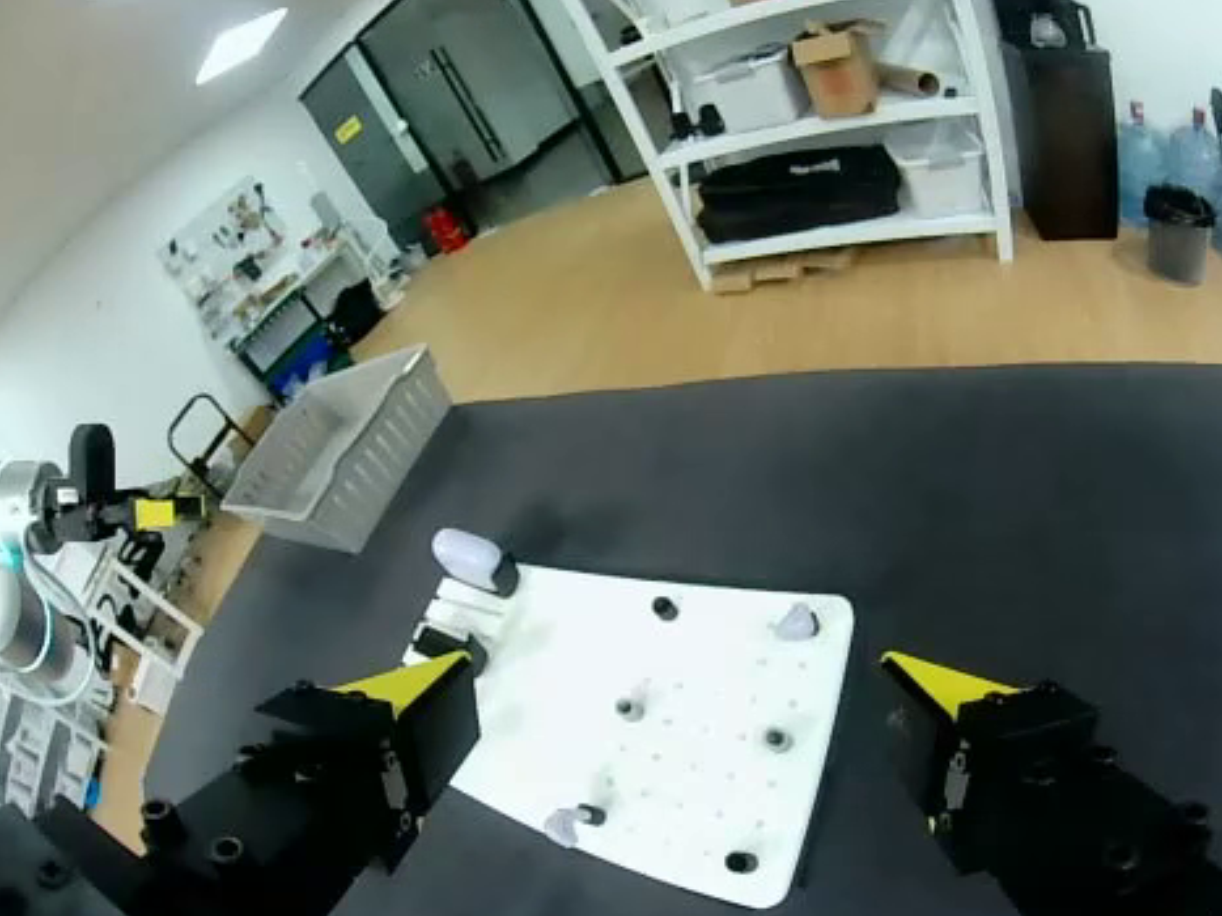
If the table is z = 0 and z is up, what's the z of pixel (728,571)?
0 millimetres
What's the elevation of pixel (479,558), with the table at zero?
52 millimetres
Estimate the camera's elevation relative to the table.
260 millimetres
